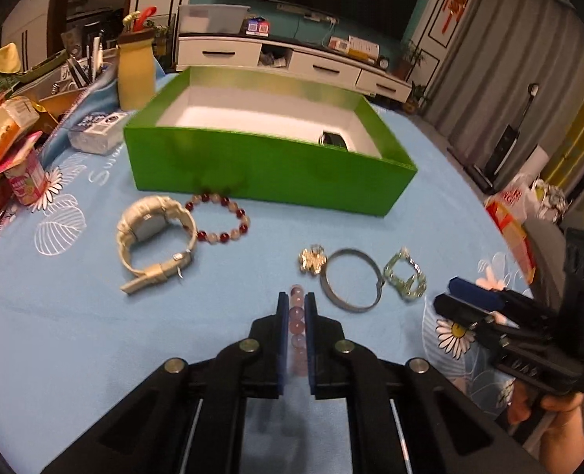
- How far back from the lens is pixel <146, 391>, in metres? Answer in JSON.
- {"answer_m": 0.052}
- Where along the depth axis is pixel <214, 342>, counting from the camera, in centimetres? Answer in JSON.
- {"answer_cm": 14.6}
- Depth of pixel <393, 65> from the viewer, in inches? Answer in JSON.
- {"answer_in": 70.5}
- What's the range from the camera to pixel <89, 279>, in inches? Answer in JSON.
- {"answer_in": 5.5}
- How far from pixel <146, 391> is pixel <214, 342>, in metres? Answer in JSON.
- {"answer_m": 0.097}
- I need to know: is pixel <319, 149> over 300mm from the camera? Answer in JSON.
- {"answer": false}
